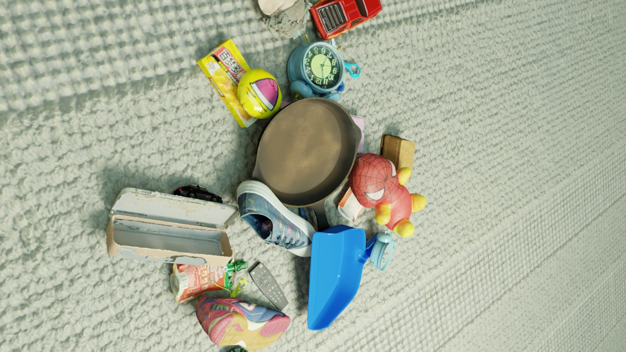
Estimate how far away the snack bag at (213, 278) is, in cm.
86.1
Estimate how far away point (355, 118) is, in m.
0.942
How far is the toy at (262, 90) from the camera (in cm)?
84.6
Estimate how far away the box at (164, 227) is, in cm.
78.2
